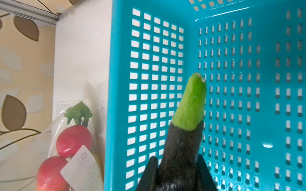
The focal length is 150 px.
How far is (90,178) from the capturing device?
12.55 inches

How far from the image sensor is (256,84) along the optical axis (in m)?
0.15

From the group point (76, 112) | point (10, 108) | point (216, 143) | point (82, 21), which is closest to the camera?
point (216, 143)

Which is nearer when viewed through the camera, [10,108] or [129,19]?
[129,19]

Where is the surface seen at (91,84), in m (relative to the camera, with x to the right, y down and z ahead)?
(-0.149, -0.028, 0.403)

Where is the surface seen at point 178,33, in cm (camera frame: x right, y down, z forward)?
(3.6, -8.0, 19.4)

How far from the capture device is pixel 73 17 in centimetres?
48.4

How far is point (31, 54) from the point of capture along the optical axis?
1.966 feet

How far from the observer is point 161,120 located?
0.622ft

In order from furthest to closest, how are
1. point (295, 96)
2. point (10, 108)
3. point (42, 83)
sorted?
1. point (42, 83)
2. point (10, 108)
3. point (295, 96)

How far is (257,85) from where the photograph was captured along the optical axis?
0.491 feet

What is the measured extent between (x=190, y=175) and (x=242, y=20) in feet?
0.56

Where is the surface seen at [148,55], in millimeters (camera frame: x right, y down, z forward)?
(-4, -44, 171)

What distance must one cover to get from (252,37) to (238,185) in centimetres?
16.1

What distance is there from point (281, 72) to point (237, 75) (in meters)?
0.04

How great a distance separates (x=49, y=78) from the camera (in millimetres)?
642

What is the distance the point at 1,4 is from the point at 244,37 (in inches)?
27.92

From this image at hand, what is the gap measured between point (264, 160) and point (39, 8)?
29.97 inches

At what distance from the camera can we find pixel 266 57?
14.2 centimetres

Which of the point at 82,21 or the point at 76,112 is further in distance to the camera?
the point at 82,21

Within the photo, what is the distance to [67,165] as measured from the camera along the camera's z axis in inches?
11.49

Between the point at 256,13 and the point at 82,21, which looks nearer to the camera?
the point at 256,13

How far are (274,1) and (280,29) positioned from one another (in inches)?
1.16
